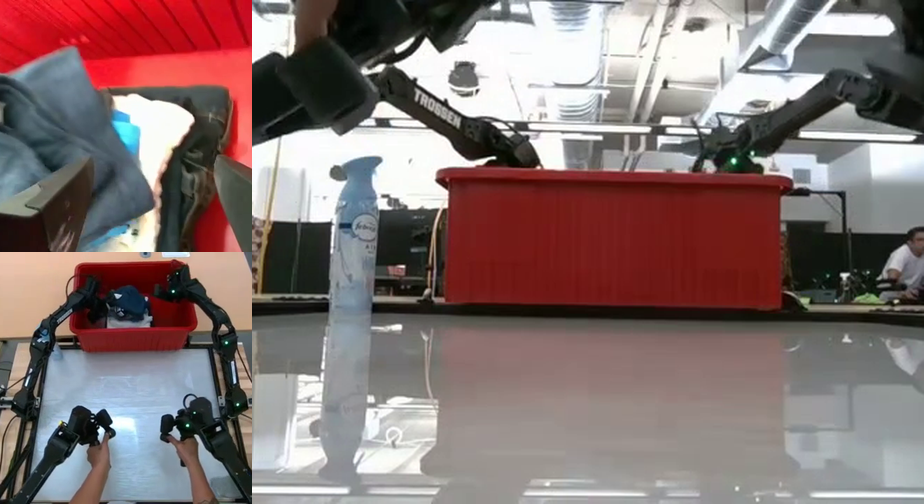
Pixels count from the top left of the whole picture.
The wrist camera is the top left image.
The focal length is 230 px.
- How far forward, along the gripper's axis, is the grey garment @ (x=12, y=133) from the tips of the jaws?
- 48 millimeters
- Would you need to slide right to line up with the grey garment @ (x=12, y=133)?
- no
